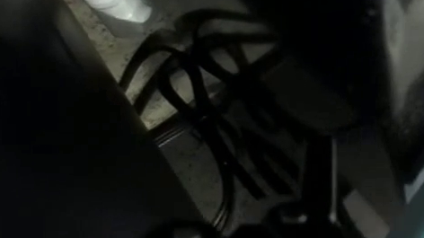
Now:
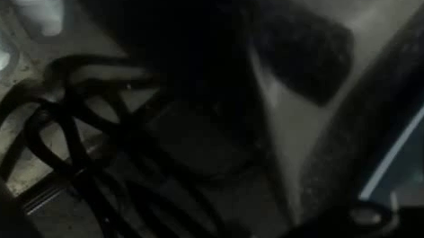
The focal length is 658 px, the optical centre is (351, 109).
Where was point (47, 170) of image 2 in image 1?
[172, 111]
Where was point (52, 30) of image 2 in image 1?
out of view
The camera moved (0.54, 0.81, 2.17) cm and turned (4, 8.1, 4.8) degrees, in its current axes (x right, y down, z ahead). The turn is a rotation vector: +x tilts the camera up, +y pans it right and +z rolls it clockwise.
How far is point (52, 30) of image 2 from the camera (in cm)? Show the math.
Same point in image 1: out of view, so can't triangulate
Depth ≈ 35.8 cm
